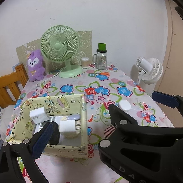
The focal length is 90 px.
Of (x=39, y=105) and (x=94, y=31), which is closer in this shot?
(x=39, y=105)

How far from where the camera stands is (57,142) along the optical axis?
20.6 cm

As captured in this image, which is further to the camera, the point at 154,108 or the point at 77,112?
the point at 154,108

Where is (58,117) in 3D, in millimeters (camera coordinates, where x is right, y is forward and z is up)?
(-115, 276, -88)

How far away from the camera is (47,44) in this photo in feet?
1.165

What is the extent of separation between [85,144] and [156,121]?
0.976 feet

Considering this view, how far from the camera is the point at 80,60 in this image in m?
0.659

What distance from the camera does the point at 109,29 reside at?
55.8 cm

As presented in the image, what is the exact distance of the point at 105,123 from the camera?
272 mm

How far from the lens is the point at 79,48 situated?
23.74 inches

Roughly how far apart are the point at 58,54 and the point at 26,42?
0.348 m

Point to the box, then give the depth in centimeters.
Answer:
[83,126], 16.3 centimeters

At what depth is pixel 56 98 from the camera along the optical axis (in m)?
0.239

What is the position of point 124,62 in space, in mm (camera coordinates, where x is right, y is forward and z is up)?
(326, 784, 292)

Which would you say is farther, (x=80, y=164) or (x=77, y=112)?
(x=77, y=112)

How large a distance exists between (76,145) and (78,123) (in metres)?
0.065

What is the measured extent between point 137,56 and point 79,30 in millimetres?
629

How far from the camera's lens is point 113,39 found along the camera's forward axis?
0.621 m
